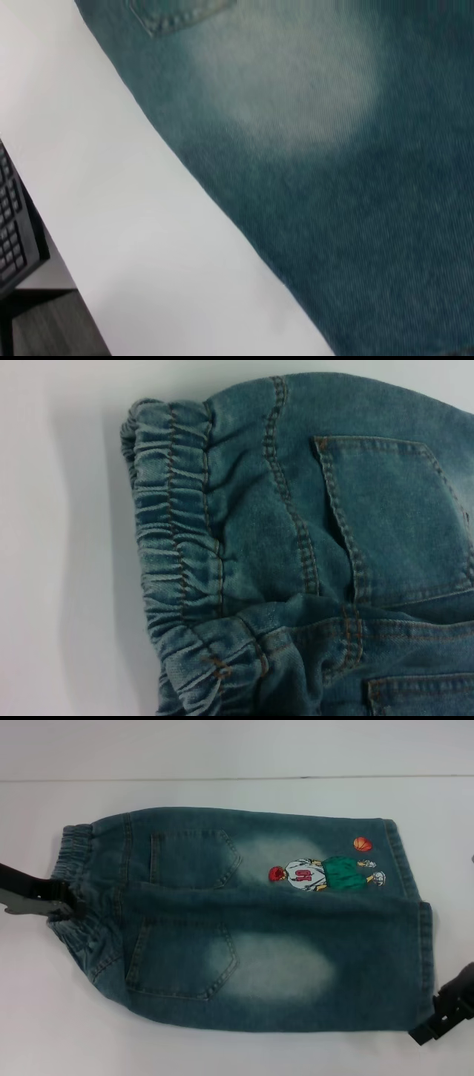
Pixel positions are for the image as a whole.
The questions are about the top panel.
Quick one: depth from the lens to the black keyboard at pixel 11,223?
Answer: roughly 65.7 centimeters
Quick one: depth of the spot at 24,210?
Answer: roughly 65.0 centimeters
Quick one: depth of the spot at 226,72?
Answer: roughly 27.8 centimeters
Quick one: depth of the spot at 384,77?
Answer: roughly 22.6 centimeters
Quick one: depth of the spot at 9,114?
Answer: roughly 39.2 centimeters
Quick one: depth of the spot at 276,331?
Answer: roughly 23.1 centimeters
